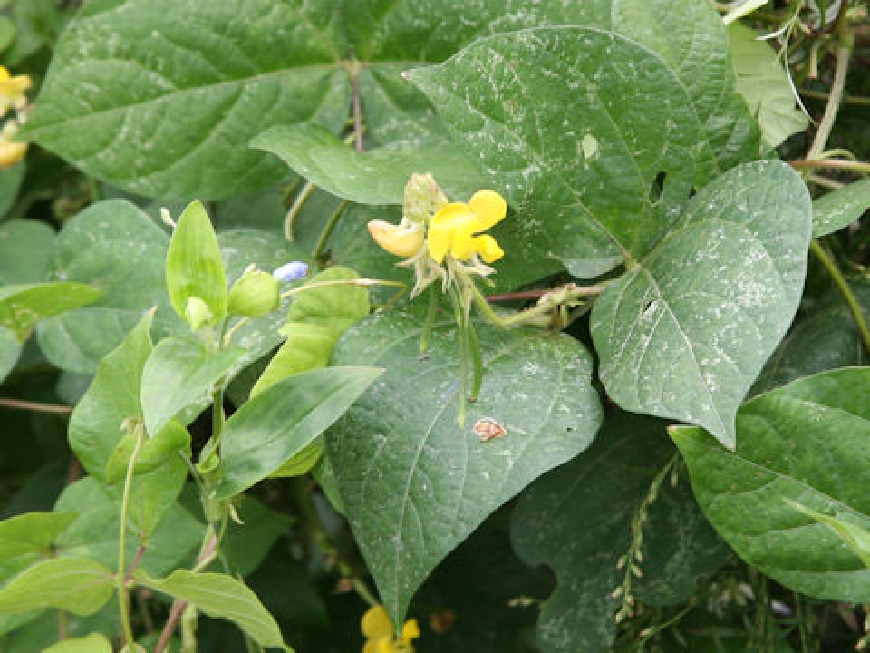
physical length of the yellow petal at (446, 227) - 0.5in
the cluster of buds at (443, 233) measured width - 1.1in
the yellow flower at (468, 229) span across - 0.8in
required jaw opening for the green leaf at (446, 458) - 2.6in
